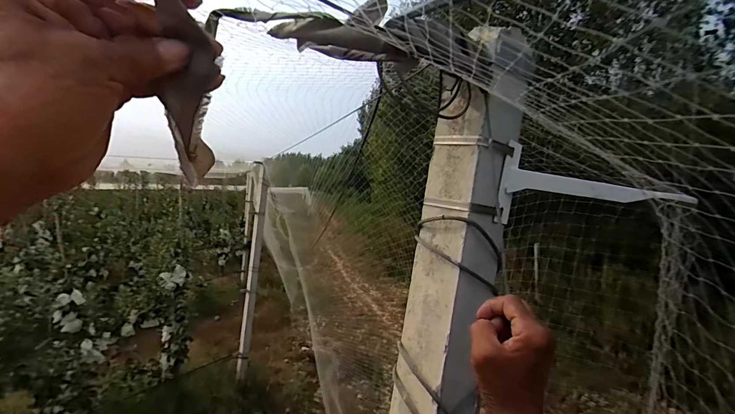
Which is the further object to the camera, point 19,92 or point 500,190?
point 500,190

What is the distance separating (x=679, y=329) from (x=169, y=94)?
42.4 centimetres

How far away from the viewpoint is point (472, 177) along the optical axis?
46.9cm

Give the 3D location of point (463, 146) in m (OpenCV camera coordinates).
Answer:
(0.134, -0.085, 0.493)

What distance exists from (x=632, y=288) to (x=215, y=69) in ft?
1.82

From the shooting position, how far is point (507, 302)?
1.229 feet

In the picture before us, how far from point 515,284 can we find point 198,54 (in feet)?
1.95

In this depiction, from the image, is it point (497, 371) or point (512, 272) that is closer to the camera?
point (497, 371)

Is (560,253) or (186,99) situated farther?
(560,253)

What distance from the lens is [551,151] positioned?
1.833ft

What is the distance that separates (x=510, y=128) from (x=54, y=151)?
49.2 centimetres

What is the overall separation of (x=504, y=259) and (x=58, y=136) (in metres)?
0.65

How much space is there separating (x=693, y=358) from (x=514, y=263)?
37.9 cm

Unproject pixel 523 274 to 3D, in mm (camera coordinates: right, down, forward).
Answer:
(274, 119, 617)

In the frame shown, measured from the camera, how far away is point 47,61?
169 mm

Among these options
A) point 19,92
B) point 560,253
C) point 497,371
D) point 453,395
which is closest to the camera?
point 19,92

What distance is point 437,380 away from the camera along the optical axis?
19.02 inches

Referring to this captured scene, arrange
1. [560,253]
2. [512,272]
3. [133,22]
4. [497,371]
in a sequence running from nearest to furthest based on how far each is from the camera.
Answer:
1. [133,22]
2. [497,371]
3. [560,253]
4. [512,272]

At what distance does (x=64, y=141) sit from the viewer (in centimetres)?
17.9

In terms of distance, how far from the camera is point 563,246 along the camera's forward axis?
1.897 ft

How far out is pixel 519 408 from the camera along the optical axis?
1.116ft

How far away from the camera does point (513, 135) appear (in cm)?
50.6

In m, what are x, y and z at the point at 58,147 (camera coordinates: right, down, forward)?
(-0.156, -0.030, 0.177)
